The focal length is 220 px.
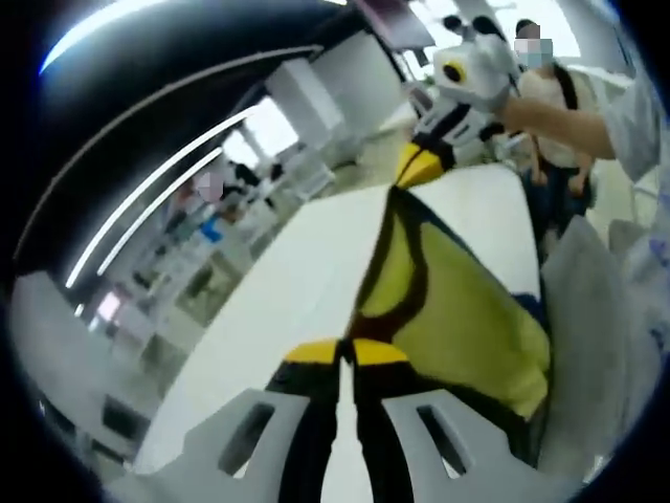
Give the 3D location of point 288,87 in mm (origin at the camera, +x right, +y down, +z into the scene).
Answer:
(-1054, -3061, 3444)

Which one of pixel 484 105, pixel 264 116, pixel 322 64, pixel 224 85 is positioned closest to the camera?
pixel 484 105

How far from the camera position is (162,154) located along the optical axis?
3.303 meters

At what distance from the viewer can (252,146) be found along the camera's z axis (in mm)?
5134

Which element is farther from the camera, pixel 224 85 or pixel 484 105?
pixel 224 85

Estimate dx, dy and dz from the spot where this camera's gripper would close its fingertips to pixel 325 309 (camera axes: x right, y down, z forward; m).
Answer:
(-0.048, 0.132, 0.492)

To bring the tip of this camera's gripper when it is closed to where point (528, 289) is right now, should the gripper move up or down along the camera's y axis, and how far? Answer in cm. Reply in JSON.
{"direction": "down", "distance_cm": 4.0}

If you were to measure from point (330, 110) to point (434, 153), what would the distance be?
4529 millimetres

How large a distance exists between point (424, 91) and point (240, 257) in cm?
216.4

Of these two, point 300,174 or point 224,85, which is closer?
point 300,174

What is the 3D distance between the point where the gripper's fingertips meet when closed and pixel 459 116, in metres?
0.235

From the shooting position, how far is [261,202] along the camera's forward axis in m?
2.487

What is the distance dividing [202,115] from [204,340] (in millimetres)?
4556

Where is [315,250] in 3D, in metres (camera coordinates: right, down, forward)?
(-0.108, 0.022, 0.889)

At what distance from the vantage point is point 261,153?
5.126 metres

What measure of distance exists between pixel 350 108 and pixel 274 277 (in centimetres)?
462.0

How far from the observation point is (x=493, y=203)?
1.802 ft

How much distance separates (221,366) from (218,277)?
2630 millimetres

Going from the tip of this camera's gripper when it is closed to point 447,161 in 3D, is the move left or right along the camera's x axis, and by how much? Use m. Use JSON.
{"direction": "right", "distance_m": 0.102}

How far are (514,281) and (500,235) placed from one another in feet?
0.486

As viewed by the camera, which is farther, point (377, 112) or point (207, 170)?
point (207, 170)

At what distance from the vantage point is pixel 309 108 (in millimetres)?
3679

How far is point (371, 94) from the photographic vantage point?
3.859 meters

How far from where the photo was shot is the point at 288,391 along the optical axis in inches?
2.42

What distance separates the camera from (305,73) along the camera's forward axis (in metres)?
3.402

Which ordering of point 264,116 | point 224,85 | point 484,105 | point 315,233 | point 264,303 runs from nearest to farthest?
point 484,105 < point 264,303 < point 315,233 < point 224,85 < point 264,116

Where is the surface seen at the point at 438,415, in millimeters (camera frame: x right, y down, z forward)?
(28, 51, 47)
